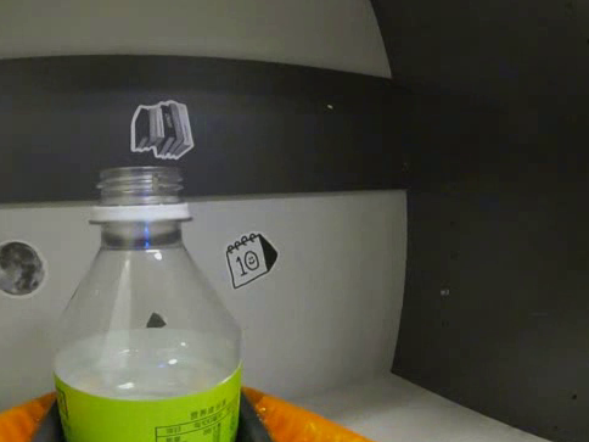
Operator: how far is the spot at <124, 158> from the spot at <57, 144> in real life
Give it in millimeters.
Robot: approximately 48 mm
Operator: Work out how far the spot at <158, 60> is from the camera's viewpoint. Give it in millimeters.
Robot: approximately 249 mm
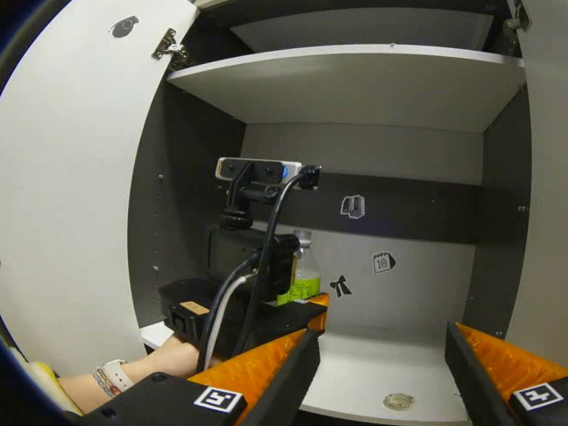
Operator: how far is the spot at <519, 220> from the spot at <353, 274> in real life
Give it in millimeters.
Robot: approximately 317 mm
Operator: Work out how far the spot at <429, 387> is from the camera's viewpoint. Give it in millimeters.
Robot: approximately 268 mm
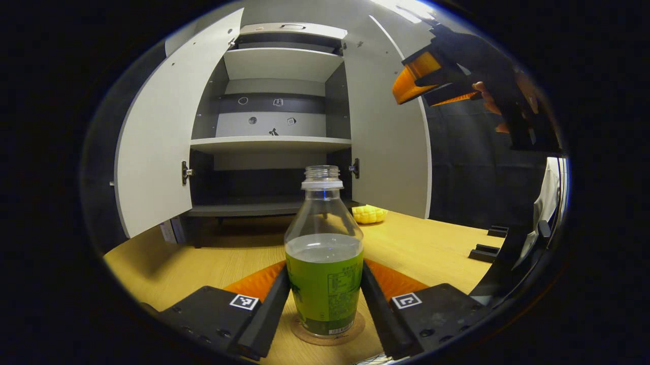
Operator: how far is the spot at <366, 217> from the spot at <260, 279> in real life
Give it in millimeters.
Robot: approximately 544 mm
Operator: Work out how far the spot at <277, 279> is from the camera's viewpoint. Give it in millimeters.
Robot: approximately 100 mm
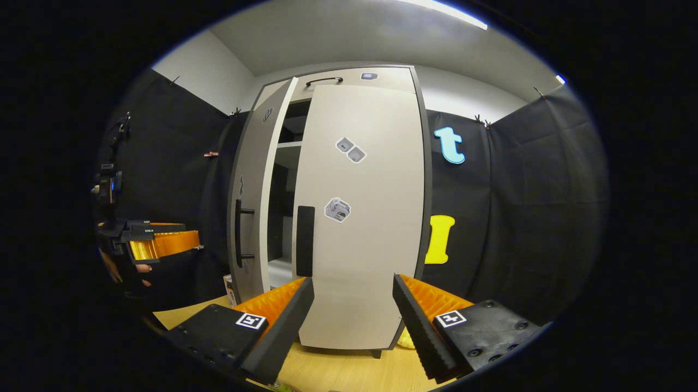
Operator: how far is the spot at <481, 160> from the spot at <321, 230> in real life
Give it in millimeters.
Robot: approximately 1042 mm
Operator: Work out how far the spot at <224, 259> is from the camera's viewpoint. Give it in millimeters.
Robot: approximately 700 mm
